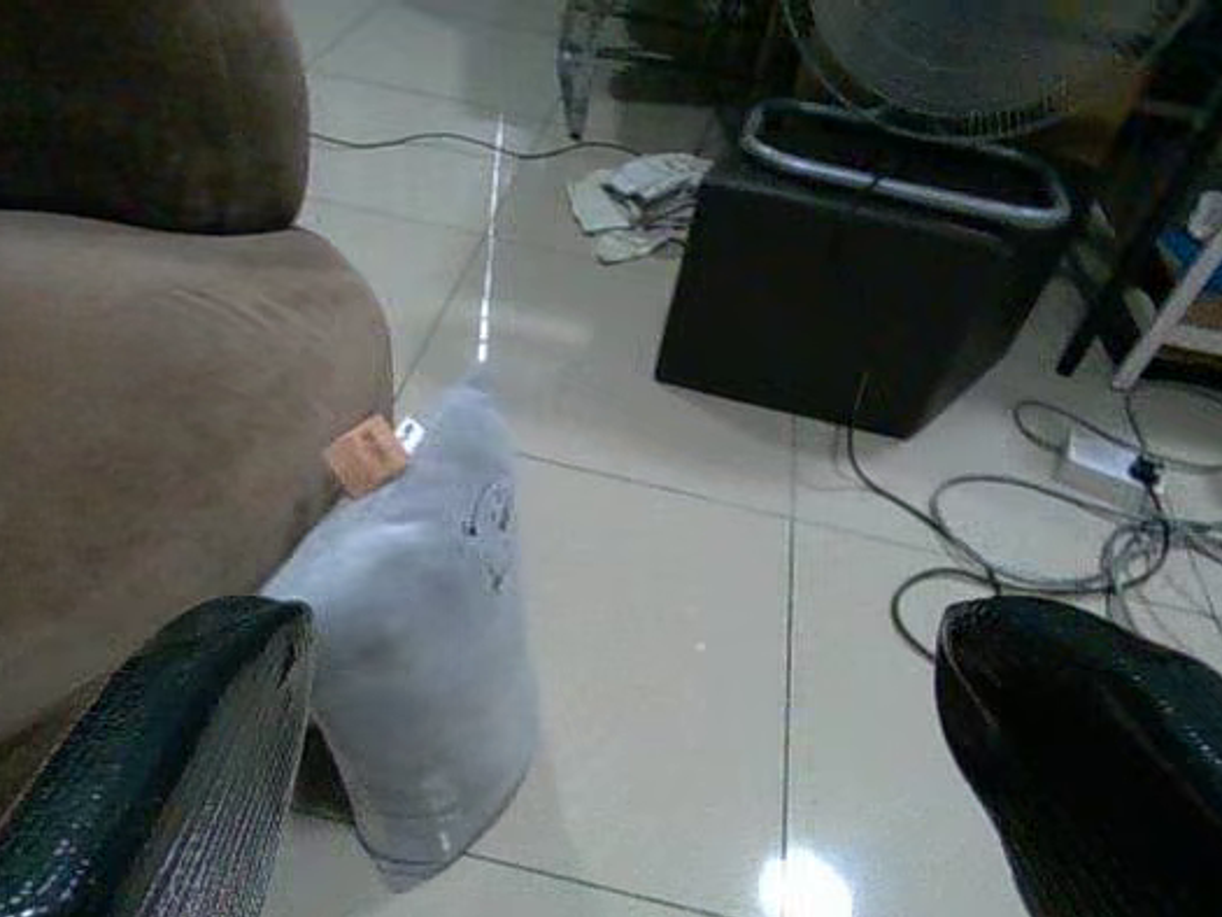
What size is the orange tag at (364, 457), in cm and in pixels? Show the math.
Physical size ~ 4.5 cm
Edges: (338, 476), (396, 437)
Size in the image = sqrt((396 - 338)**2 + (476 - 437)**2) = 70 px
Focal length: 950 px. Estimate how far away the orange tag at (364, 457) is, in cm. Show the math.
Distance = focal length * physical size / size in the image = 950 * 4.5 / 70 = 61.1 cm
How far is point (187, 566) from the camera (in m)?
0.569
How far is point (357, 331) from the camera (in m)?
0.759
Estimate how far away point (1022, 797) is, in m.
0.086
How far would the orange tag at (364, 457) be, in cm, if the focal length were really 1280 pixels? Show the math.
Distance = focal length * physical size / size in the image = 1280 * 4.5 / 70 = 82.3 cm
